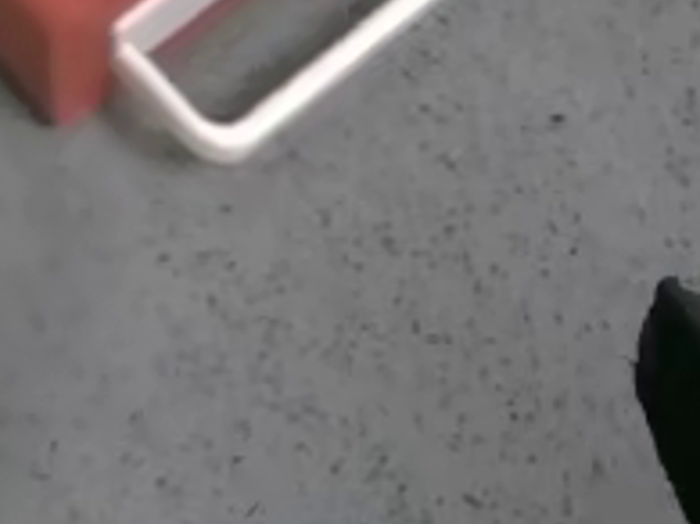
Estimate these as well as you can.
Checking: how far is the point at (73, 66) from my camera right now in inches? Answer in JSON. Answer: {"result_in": 13.9}
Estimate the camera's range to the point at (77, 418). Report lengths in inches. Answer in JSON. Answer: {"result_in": 14.7}
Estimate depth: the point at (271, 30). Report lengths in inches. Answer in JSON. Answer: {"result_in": 16.8}
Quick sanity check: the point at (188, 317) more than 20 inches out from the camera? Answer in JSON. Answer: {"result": false}
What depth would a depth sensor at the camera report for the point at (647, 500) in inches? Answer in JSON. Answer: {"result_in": 16.1}
